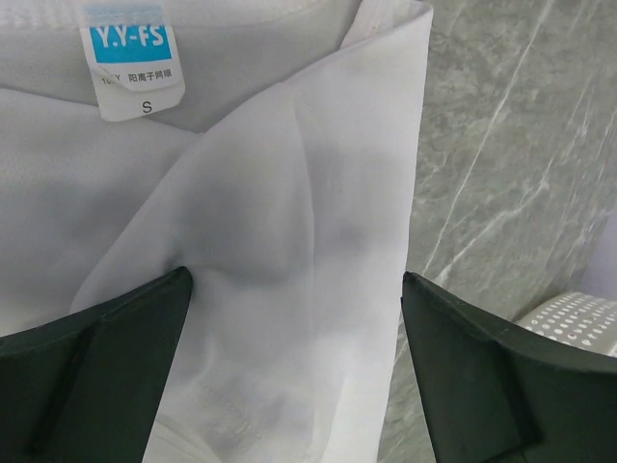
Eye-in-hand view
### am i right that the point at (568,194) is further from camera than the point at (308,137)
Yes.

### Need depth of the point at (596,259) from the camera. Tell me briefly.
The point at (596,259) sits 20.4 inches from the camera.

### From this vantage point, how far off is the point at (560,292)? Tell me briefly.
Measured from the camera, the point at (560,292) is 18.9 inches away.

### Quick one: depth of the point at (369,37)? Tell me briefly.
In camera coordinates, the point at (369,37) has a depth of 6.4 inches.

